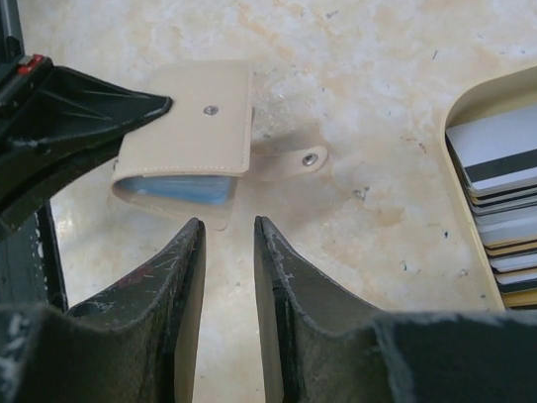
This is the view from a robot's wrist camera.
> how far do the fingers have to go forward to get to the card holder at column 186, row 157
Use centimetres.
7.5
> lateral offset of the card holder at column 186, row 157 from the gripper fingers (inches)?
left: 1.0
